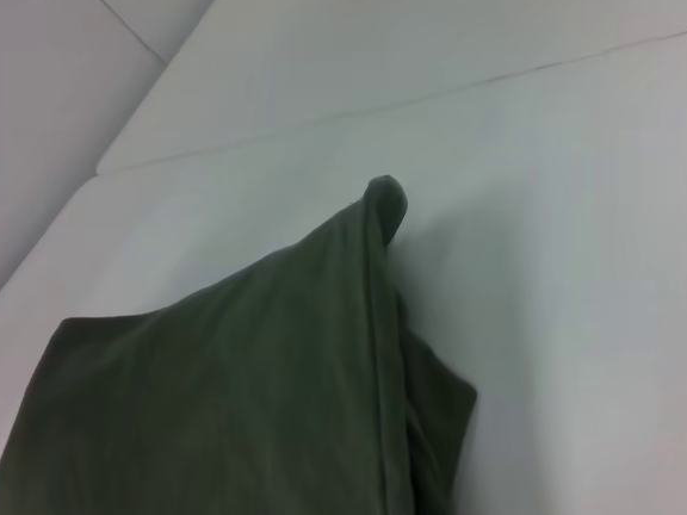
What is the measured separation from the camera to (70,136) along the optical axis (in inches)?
35.27

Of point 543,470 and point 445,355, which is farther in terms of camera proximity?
point 445,355

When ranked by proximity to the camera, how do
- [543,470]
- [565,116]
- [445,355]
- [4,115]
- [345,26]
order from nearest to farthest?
[543,470] < [445,355] < [565,116] < [345,26] < [4,115]

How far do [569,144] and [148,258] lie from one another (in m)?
0.37

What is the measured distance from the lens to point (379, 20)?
627 mm

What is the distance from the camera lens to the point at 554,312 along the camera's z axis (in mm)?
310

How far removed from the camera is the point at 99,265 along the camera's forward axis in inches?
26.44

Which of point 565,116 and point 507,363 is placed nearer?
point 507,363

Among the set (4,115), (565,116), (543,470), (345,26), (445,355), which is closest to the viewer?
(543,470)

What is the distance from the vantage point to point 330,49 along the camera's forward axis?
0.65 metres

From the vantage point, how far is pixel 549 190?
0.36 m

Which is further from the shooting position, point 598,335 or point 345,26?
point 345,26

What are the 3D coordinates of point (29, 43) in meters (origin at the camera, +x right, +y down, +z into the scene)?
(-0.367, -0.251, 0.864)

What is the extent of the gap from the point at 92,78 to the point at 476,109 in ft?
2.05

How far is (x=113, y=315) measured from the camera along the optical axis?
0.58 metres

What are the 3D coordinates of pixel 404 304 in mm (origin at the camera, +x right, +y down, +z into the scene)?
(31, 24, 369)

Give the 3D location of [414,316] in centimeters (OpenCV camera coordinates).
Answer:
(3.6, 3.0, 36.1)

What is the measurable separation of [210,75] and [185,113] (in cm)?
6.3

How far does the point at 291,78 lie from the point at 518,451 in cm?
47.5

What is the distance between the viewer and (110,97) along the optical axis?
0.93 metres

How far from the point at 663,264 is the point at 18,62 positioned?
31.13 inches

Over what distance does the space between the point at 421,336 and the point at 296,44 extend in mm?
452

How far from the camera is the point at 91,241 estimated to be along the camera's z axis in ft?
2.38
